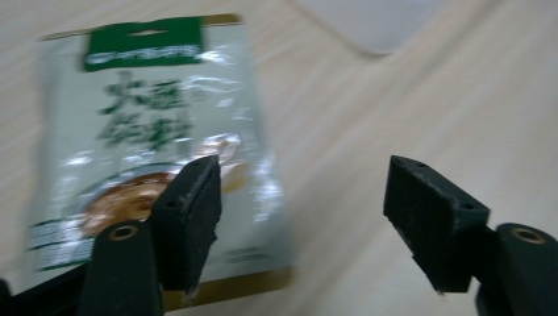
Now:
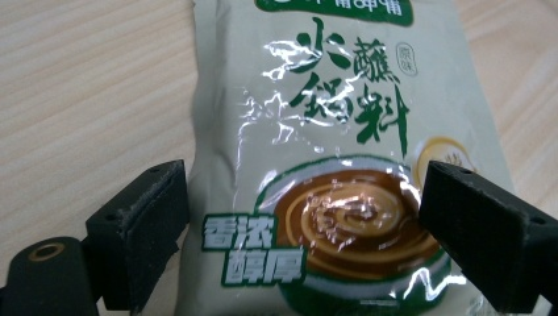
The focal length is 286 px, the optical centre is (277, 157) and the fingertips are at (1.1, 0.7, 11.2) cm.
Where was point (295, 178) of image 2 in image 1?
[94, 189]
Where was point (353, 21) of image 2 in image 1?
[157, 68]
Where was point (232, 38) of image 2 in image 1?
[59, 96]
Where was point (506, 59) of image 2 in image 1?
[285, 73]
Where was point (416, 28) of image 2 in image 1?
[210, 64]
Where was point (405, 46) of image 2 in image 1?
[199, 79]
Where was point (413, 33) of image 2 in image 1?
[207, 68]
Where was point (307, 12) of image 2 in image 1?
[119, 68]
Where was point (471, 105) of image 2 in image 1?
[248, 115]
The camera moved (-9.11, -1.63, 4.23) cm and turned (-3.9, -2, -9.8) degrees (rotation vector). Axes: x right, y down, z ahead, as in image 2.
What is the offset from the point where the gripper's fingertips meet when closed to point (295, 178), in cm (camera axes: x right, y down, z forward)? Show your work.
Same point in image 1: (94, 189)
Lens distortion: small
Without the rotation = (94, 189) rotated by (3.9, 2, 9.8) degrees = (107, 139)
Disparity in x = 107 − 295 = -188 px
Pixels from centre = 107 − 277 = -170 px
Depth = (focal length × move right − pixels from centre × move ahead) ÷ disparity = (286 × (-9.11) − (-170) × 4.23) ÷ (-188) = (-2605.46 − (-719.1)) ÷ (-188) = -1886.36 ÷ (-188) = 10.0 cm
Right of the camera = (x − centre x) × depth ÷ focal length = (295 − 277) × 10.0 ÷ 286 = 0.6 cm
Down from the camera = (y − centre y) × depth ÷ focal length = (178 − 157) × 10.0 ÷ 286 = 0.7 cm
From the fingertips = (right, down, depth) − fingertips = (0.6, 0.7, 10.0) − (1.1, 0.7, 11.2) = (-0.5, 0.0, -1.2) cm
If I closed now, would that point be between the fingertips? yes
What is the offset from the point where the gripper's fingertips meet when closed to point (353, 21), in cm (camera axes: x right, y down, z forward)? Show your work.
Same point in image 1: (157, 68)
Lens distortion: small
Without the rotation = (157, 68) rotated by (3.9, 2, 9.8) degrees = (184, 29)
Disparity in x = 184 − 353 = -169 px
Pixels from centre = 184 − 277 = -93 px
Depth = (focal length × move right − pixels from centre × move ahead) ÷ disparity = (286 × (-9.11) − (-93) × 4.23) ÷ (-169) = (-2605.46 − (-393.39)) ÷ (-169) = -2212.07 ÷ (-169) = 13.1 cm
Right of the camera = (x − centre x) × depth ÷ focal length = (353 − 277) × 13.1 ÷ 286 = 3.5 cm
Down from the camera = (y − centre y) × depth ÷ focal length = (21 − 157) × 13.1 ÷ 286 = -6.2 cm
From the fingertips = (right, down, depth) − fingertips = (3.5, -6.2, 13.1) − (1.1, 0.7, 11.2) = (2.4, -6.9, 1.9) cm
If I closed now, would that point be between the fingertips? no
